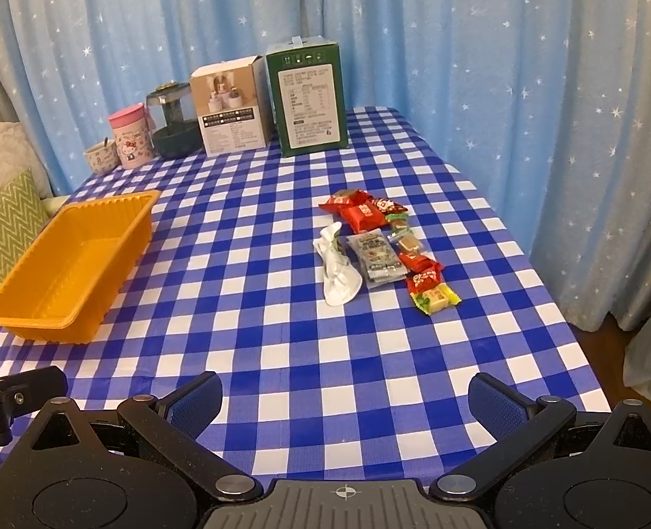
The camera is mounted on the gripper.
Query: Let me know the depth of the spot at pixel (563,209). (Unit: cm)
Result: The spot at pixel (563,209) sits about 99.9 cm away.
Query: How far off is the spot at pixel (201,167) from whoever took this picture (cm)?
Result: It's 72.8 cm away.
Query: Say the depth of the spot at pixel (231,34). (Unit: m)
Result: Somewhere near 0.905 m.
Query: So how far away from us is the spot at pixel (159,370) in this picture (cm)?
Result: Looks like 34.9 cm.
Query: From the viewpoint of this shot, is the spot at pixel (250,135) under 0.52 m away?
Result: No.
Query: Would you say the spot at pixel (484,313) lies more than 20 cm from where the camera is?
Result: Yes.
